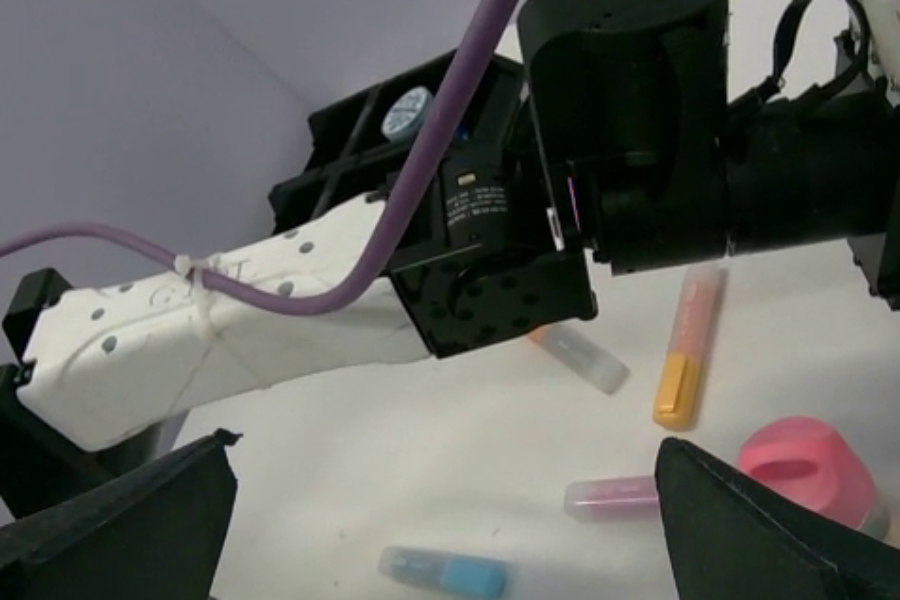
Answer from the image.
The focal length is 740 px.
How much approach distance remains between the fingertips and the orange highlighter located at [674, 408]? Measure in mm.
That'd be 184 mm.
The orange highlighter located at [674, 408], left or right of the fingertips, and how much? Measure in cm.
12.7 cm to the right.
